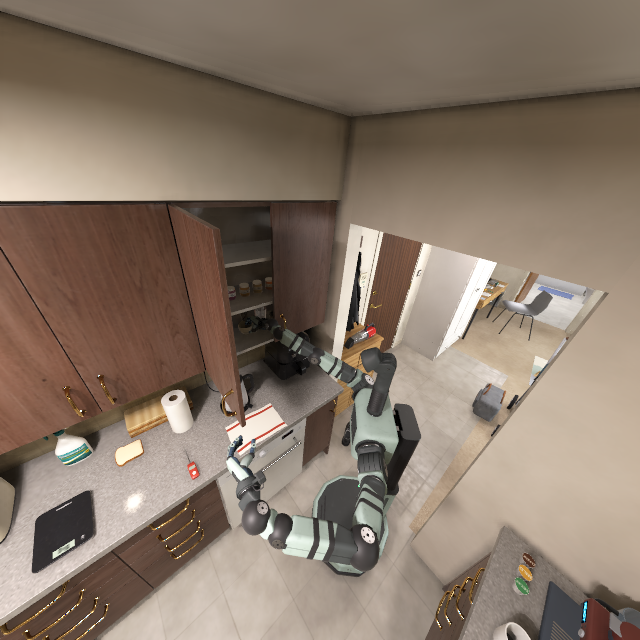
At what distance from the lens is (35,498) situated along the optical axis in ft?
3.439

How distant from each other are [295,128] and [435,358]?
3443 millimetres

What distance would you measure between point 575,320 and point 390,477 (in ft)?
17.932

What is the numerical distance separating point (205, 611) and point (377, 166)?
256.8 centimetres

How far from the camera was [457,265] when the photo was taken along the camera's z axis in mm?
2864

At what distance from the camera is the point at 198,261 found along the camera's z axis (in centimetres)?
72.1

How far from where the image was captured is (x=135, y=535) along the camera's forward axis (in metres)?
1.064

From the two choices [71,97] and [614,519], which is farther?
[614,519]

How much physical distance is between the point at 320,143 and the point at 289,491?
2353mm

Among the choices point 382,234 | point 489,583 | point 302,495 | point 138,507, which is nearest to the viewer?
point 489,583

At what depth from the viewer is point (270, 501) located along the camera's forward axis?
73.83 inches

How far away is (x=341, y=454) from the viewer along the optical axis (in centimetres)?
223.2

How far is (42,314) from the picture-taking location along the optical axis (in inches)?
28.68

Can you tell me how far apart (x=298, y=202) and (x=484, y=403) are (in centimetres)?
281.5

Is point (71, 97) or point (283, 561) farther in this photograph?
point (283, 561)

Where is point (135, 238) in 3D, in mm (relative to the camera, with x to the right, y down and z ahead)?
(-603, -267, 783)

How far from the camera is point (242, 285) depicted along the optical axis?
1.306m

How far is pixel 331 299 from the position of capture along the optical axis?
1.562 meters

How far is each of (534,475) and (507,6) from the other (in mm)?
1356

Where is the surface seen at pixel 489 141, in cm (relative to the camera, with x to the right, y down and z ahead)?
(53.6, -56.4, 75.7)

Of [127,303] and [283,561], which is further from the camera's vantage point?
[283,561]

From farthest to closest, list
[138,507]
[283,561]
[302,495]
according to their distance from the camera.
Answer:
[302,495], [283,561], [138,507]

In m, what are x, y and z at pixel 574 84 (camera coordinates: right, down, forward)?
(0.593, -0.548, 0.558)
